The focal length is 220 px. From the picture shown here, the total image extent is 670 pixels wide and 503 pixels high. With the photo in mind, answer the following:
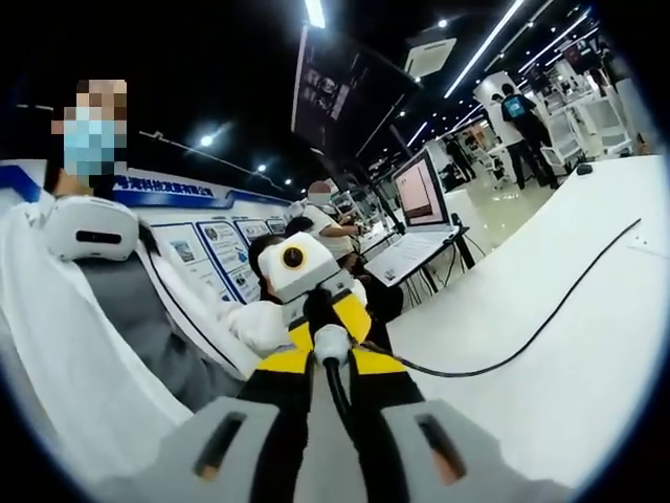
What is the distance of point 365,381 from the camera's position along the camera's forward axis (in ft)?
0.260

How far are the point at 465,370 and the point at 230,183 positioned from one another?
374.9 centimetres

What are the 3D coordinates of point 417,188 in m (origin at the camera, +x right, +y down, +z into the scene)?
(0.273, -0.213, 0.671)

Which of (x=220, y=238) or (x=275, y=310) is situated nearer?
(x=275, y=310)

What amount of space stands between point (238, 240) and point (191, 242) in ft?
2.408

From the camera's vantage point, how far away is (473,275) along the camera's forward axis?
0.556m

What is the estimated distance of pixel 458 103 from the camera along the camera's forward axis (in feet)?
13.411

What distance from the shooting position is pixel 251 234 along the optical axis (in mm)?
2868

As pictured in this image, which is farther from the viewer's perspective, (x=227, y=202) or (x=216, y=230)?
(x=227, y=202)

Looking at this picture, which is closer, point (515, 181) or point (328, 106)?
point (328, 106)

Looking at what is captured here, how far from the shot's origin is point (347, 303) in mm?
225

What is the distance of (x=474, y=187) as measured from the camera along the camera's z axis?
4.106 meters

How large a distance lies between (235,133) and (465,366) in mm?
3348

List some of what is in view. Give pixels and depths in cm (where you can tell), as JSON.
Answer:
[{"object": "black cable", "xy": [335, 392]}, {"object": "gland", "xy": [330, 344], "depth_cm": 11.6}]

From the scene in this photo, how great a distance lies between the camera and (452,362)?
1.116 ft

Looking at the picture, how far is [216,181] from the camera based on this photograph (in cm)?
287.3

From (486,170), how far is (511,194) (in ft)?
3.505

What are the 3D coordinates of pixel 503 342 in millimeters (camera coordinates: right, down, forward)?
(306, 163, 288)
